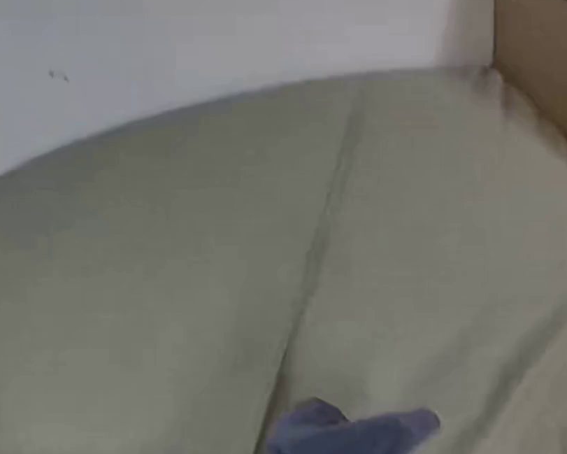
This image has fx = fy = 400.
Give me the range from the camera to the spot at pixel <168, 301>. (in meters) 0.378 meters or so.
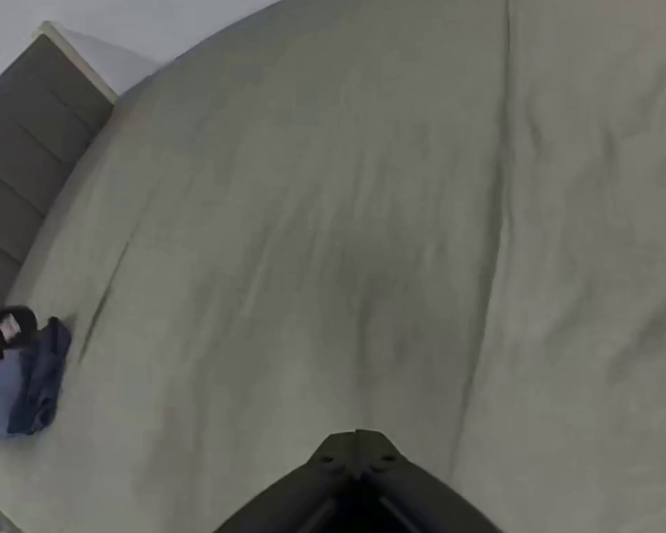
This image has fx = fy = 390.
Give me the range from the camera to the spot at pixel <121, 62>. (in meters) 1.032 meters or so.
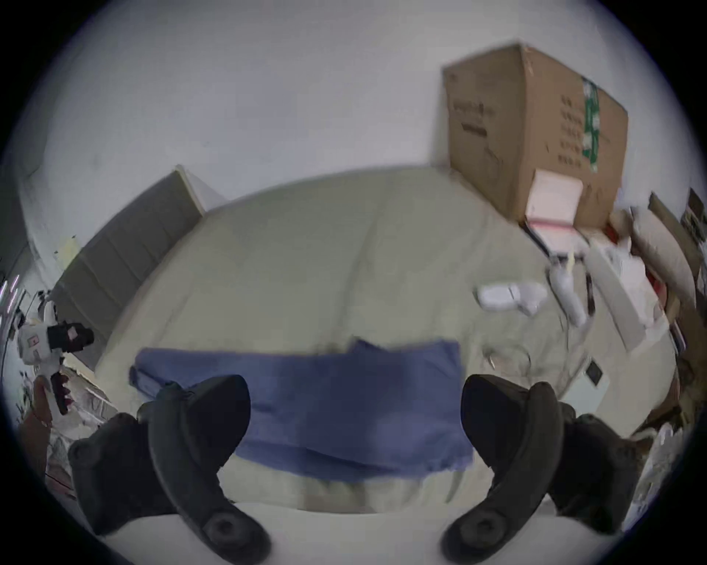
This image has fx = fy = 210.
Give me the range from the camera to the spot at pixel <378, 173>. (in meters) 0.849 meters or so.
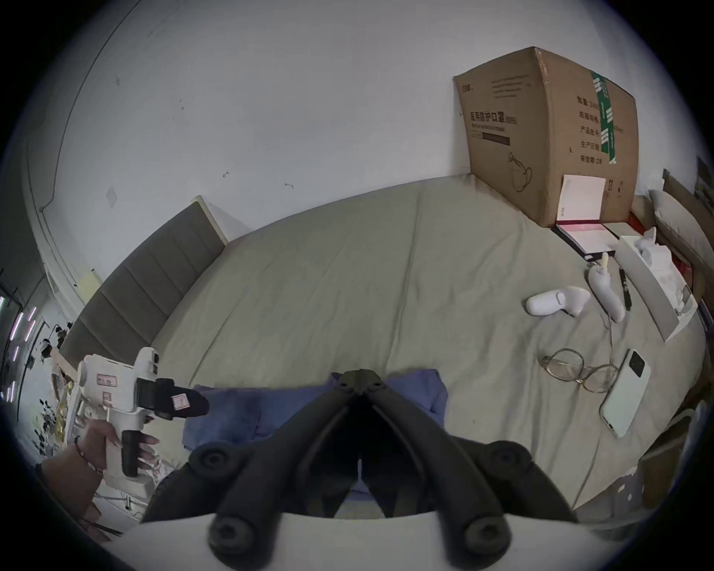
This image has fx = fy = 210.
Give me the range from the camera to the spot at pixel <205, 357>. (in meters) 0.441 meters or so.
